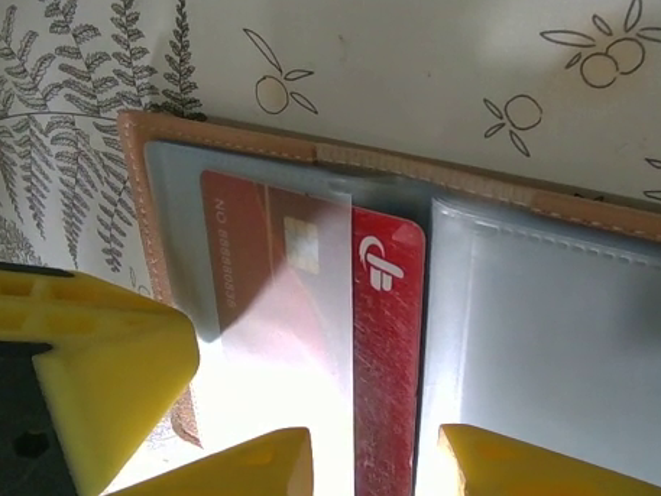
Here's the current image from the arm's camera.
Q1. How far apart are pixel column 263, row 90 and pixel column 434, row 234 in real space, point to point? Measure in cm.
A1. 4.8 cm

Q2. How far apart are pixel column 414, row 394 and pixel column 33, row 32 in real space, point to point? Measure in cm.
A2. 13.8 cm

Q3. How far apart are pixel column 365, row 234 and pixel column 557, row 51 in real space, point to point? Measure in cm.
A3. 4.5 cm

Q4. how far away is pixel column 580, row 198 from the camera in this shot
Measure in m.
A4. 0.086 m

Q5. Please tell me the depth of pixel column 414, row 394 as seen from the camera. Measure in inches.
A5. 4.5 in

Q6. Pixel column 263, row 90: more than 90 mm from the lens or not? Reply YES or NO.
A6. YES

